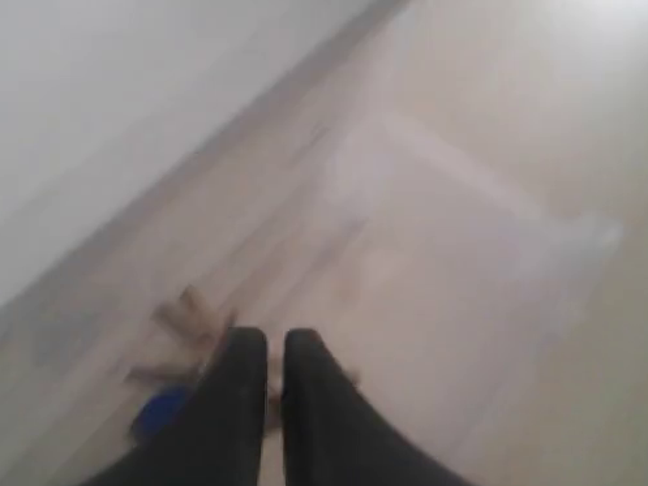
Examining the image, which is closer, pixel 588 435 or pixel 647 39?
pixel 588 435

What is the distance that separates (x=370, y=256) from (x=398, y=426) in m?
0.11

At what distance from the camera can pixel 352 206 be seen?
17.17 inches

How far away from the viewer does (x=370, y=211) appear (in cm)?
43.5

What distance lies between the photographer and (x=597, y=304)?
41.8 cm

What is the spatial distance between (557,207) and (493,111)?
0.290 ft

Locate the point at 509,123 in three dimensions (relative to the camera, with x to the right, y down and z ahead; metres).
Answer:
(0.136, -0.089, 0.482)

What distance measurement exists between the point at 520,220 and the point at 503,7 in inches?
8.03

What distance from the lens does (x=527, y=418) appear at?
381 mm

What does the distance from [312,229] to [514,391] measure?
157 mm

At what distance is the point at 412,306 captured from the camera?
0.41m

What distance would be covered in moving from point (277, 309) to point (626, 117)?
0.992 feet

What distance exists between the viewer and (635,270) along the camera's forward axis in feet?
1.42

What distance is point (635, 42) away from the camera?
1.740ft

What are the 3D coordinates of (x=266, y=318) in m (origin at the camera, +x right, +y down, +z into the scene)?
(-0.035, 0.046, 0.393)

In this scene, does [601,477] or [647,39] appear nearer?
[601,477]

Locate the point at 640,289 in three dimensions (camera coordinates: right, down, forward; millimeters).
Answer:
(201, 30, 426)

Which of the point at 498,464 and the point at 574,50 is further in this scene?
the point at 574,50

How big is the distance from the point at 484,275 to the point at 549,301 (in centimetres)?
4.2

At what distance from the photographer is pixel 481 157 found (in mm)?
465

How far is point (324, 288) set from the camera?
0.41 m
